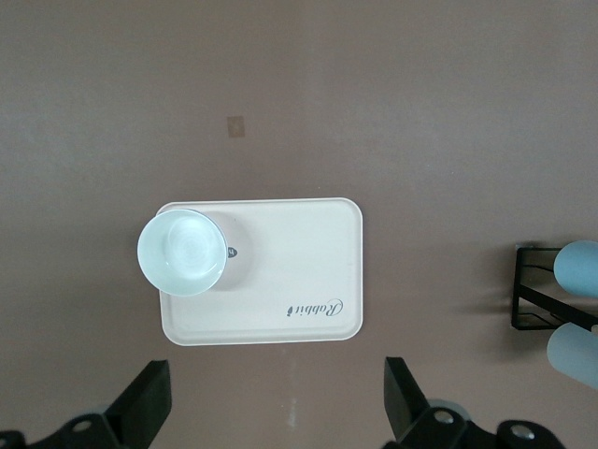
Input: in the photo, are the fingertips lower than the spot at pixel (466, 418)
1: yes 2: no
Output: 2
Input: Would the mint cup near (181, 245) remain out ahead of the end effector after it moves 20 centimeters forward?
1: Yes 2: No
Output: 1
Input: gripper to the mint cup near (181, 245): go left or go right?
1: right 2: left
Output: 2
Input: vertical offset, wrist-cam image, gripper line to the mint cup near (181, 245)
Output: 0.5 centimeters up.
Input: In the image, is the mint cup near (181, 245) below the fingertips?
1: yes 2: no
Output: 2
